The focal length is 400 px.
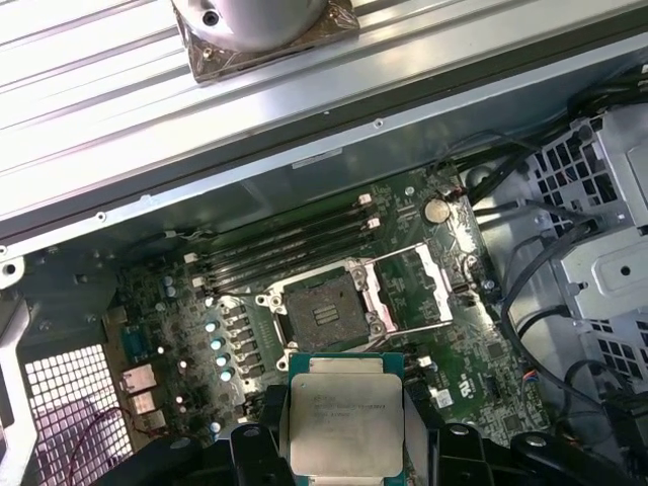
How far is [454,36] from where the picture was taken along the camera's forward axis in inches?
14.14

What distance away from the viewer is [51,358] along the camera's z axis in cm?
24.2

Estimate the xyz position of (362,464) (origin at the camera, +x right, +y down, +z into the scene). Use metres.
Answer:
(0.016, 0.082, 0.151)

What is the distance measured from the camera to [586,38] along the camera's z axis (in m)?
0.190

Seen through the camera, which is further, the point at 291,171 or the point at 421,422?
the point at 291,171

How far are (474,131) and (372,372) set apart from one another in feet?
0.652

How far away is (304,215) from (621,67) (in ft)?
0.760

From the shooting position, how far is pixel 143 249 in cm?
30.2

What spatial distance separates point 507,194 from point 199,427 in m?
0.325

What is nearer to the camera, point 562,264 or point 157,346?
point 562,264

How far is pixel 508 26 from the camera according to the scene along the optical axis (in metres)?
0.353

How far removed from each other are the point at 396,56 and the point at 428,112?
8.08 inches

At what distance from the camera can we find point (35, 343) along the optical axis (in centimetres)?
22.9

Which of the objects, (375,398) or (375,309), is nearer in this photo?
(375,398)

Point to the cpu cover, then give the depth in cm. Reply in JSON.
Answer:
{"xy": [417, 286], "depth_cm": 33.0}

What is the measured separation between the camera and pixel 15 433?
195 mm

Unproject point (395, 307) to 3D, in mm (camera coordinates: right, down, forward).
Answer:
(60, 49, 329)

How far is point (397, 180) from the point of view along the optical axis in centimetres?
33.7
